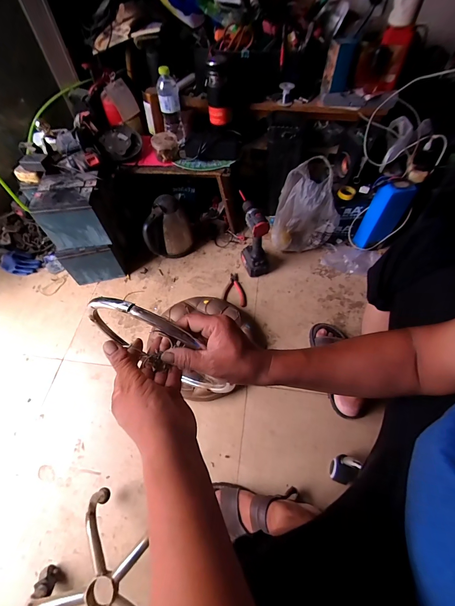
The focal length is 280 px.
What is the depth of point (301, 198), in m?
0.969
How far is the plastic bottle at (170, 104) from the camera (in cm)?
91.4
